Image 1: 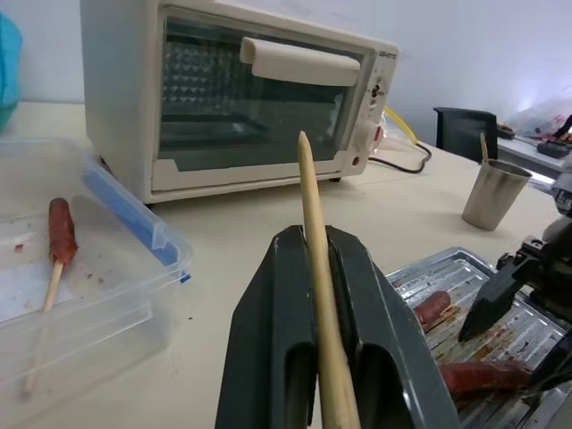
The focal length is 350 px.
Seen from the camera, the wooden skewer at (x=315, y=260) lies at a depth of 0.077 m.
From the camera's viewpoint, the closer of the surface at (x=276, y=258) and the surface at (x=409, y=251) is the surface at (x=276, y=258).
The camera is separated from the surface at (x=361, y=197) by 0.501 m.
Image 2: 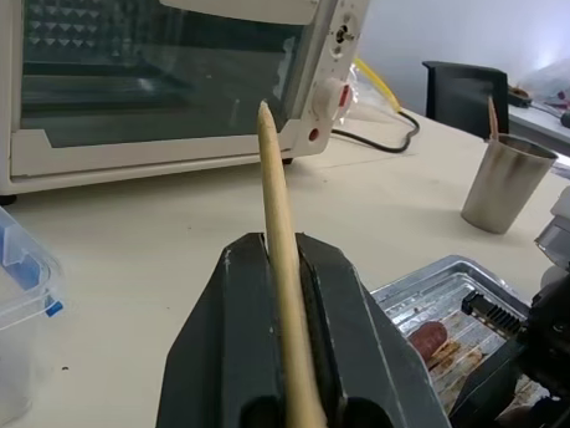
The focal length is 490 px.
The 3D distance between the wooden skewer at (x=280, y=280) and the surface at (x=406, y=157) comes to 0.627 m.
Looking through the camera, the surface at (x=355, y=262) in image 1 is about 0.074 m away.
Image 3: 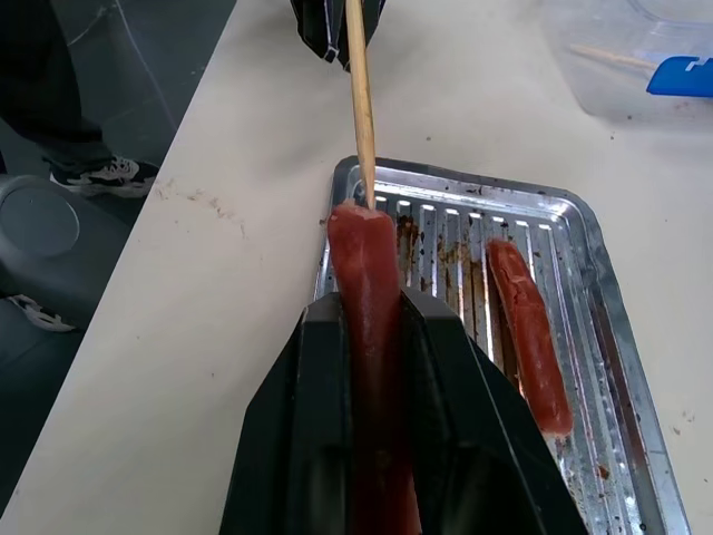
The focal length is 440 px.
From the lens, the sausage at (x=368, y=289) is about 0.086 m away.
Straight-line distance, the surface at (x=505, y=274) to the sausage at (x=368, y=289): 0.130 m.
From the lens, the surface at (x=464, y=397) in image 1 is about 0.225 m away.
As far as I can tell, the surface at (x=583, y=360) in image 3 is 0.192 m from the camera.
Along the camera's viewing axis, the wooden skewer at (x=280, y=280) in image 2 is 0.078 m out.
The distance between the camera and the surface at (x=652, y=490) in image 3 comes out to 0.161 m.
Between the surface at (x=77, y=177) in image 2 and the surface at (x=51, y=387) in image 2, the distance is 0.162 m.
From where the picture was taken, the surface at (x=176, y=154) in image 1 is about 0.326 m away.
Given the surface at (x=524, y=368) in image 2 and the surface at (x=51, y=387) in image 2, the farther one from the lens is the surface at (x=524, y=368) in image 2.
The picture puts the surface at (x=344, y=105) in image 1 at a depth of 0.431 m.
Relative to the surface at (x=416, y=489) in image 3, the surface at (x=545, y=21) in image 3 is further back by 0.279 m.
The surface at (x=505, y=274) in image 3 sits 0.198 m from the camera.
